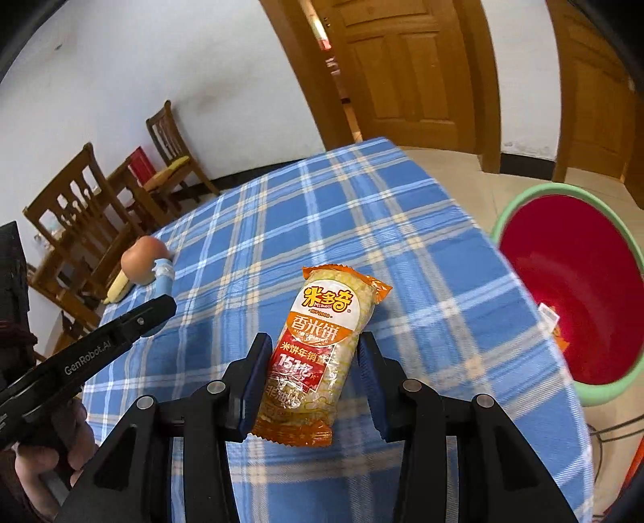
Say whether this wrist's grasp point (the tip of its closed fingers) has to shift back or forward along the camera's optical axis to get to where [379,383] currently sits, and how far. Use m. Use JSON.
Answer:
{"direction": "back", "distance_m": 0.049}

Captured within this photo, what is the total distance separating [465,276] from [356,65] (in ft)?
5.097

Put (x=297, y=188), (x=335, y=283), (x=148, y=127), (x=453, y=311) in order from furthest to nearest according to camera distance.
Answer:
(x=148, y=127)
(x=297, y=188)
(x=453, y=311)
(x=335, y=283)

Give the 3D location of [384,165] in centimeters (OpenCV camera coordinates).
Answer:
(9.0, -14.4, 29.6)

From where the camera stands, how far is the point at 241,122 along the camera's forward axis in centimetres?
131.9

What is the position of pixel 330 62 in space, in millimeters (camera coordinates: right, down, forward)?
(92, -1368, 1162)

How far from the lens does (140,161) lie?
1629 mm

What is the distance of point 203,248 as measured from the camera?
31.3 centimetres

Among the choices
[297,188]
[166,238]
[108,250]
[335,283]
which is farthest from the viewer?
[108,250]

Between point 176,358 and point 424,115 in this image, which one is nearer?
point 176,358

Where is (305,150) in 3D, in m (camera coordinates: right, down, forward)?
(-0.067, -0.755, 1.375)

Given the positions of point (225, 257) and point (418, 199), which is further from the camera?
point (225, 257)

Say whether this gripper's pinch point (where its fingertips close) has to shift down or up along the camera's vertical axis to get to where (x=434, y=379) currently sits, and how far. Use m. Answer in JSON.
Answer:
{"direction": "down", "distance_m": 0.027}

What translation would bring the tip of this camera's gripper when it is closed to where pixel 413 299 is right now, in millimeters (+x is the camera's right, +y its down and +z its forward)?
(69, -19, 41)

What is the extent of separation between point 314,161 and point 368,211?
17.5 cm

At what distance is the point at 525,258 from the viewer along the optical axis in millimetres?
268

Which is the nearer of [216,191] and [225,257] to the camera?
[225,257]

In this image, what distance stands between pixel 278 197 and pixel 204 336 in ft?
0.683

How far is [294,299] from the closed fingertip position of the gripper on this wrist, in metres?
0.082

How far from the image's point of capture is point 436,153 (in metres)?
1.239

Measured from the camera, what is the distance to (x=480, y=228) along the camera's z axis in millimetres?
184

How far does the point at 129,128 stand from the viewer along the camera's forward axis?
1.454 metres

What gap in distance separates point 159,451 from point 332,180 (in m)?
0.324

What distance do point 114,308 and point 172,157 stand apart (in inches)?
68.64

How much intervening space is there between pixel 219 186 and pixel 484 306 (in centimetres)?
209.8

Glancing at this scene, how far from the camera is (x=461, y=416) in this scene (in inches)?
2.46

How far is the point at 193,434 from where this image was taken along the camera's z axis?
0.052 meters
